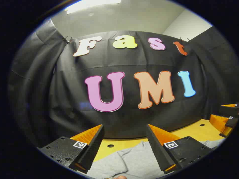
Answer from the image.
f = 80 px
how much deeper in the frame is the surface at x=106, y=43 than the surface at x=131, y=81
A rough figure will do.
12 centimetres
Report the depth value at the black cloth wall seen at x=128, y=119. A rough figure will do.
55 centimetres
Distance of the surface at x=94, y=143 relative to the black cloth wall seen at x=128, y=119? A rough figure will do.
51 centimetres
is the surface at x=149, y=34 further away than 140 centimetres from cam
No
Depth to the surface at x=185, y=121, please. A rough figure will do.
48 centimetres
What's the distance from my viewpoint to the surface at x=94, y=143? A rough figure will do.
8 centimetres
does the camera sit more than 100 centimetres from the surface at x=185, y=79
No
